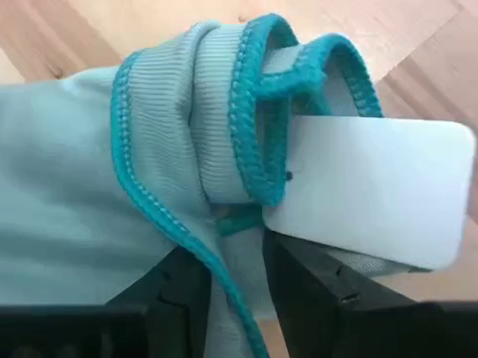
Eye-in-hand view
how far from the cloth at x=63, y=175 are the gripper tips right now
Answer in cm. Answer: 6.2 cm
